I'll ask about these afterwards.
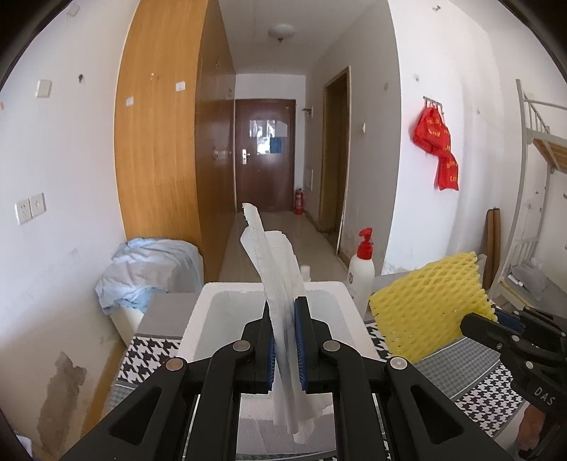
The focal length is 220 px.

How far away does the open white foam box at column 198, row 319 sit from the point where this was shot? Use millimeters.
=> 205 mm
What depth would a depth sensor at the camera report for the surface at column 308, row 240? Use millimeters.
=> 2734 mm
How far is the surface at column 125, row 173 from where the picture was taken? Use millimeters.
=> 1074 mm
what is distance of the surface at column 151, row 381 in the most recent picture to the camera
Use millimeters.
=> 54 mm
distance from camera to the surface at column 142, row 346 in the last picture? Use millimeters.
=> 327 mm
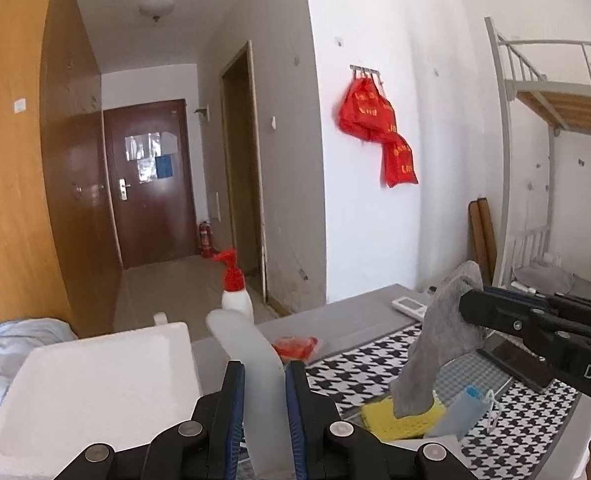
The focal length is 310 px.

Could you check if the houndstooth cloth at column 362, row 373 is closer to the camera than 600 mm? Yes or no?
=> yes
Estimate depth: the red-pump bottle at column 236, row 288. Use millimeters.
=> 389 mm
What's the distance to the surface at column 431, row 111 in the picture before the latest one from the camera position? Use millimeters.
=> 1012 mm
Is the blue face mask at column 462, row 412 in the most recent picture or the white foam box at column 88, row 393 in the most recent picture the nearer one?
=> the white foam box
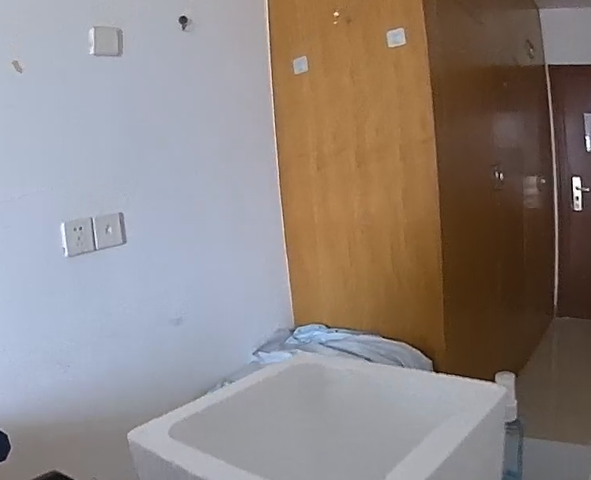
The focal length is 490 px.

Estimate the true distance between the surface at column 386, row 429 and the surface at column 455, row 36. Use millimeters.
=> 1607 mm
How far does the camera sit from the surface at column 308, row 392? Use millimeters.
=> 364 mm
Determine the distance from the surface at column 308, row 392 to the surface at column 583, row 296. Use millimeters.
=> 3675 mm
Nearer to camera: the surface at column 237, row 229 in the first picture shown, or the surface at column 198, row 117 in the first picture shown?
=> the surface at column 198, row 117 in the first picture shown
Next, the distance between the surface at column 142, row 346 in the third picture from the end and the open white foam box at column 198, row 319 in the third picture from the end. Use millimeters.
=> 256 mm
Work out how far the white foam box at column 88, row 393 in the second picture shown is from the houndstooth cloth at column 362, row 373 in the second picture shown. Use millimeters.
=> 381 mm
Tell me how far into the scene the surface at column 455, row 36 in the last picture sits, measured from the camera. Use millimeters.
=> 1573 mm
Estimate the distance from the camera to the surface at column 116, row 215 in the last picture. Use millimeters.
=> 1231 mm
